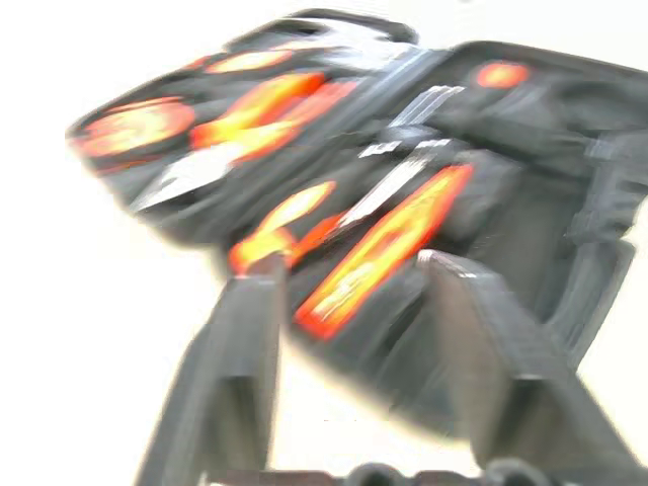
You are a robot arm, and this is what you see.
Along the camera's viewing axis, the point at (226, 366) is 0.062 m out.
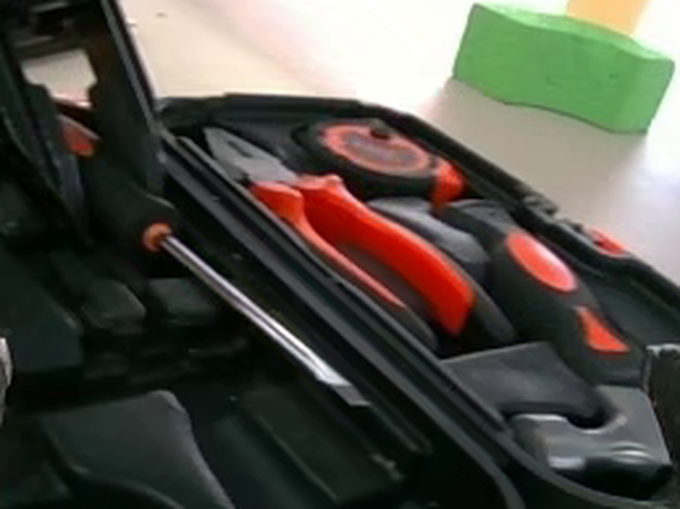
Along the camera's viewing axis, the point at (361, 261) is 0.345 m out.
